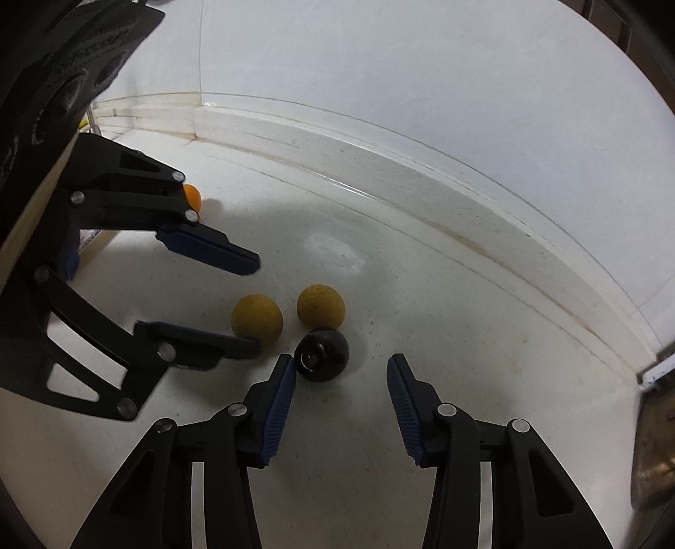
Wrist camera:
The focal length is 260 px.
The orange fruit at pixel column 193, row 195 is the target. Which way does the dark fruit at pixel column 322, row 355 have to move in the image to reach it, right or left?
Left.
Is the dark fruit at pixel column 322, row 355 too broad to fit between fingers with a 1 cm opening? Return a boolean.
True
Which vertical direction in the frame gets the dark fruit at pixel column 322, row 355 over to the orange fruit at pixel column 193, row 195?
Up.
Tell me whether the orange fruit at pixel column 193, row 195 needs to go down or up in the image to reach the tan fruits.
Down.
